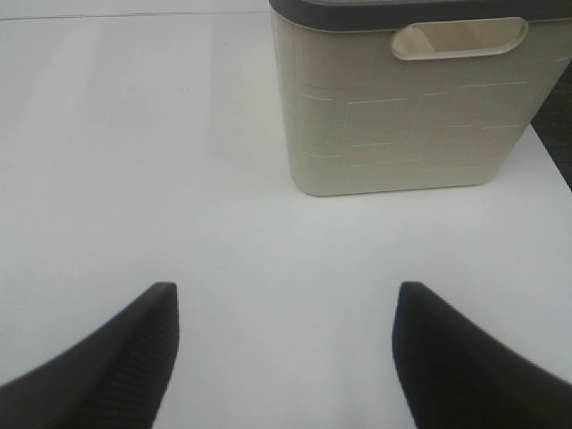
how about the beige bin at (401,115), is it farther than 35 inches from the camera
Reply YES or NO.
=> NO
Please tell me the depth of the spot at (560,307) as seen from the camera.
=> around 15.2 inches
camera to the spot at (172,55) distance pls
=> around 25.0 inches
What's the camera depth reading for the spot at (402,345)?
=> around 4.5 inches
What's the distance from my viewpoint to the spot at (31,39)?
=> around 25.8 inches
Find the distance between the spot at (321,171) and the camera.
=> around 16.6 inches
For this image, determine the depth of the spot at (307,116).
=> around 14.3 inches
